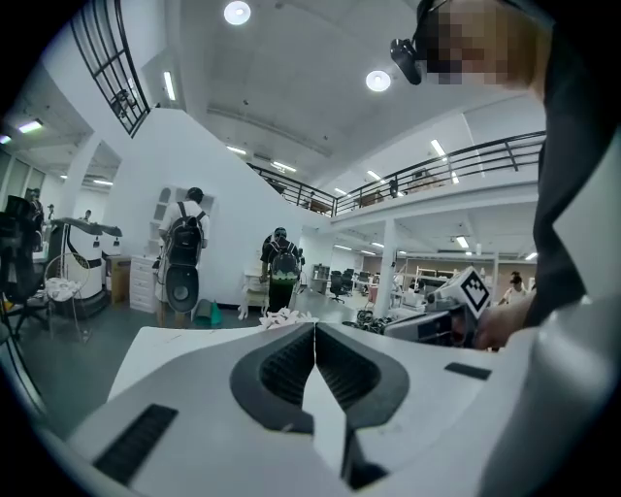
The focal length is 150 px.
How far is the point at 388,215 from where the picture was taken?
10.215 feet

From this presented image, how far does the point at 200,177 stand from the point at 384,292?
4.15m

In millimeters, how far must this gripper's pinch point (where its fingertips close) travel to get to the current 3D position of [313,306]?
3735

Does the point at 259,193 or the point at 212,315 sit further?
the point at 259,193

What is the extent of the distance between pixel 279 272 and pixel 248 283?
2.332ft

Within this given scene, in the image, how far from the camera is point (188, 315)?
5.382 feet

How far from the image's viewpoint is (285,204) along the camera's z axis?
286.8 centimetres

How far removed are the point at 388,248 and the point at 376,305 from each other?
4.232 ft

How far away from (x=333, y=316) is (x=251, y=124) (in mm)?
6874

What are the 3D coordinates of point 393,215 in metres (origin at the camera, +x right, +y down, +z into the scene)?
(1.805, -0.756, 2.998)

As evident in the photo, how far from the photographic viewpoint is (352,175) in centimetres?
641.8

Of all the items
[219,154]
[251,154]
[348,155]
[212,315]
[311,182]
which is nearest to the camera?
[212,315]

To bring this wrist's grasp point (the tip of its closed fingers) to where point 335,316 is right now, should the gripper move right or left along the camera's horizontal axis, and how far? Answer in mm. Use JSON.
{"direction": "right", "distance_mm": 480}

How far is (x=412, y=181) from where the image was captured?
9.127ft

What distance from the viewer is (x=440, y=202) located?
211.4 centimetres

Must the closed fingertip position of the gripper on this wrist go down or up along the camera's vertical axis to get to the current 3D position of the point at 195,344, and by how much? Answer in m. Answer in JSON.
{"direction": "down", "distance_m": 0.289}

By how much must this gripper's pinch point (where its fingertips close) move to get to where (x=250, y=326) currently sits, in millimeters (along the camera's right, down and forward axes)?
(-919, 1080, 1803)

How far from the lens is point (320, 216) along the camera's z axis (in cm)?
495.8

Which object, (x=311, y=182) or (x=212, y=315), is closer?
(x=212, y=315)

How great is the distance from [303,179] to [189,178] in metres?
6.57

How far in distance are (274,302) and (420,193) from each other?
10.628ft

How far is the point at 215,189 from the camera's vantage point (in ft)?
7.02

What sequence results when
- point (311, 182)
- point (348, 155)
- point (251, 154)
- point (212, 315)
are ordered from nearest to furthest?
point (212, 315) < point (348, 155) < point (251, 154) < point (311, 182)

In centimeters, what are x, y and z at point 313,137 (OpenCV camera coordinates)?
(4.0, -435.7, 485.4)

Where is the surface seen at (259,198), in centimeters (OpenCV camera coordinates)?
(-100.0, -96.2, 257.5)

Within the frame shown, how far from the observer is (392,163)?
496.3 cm

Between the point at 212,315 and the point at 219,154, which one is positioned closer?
the point at 212,315
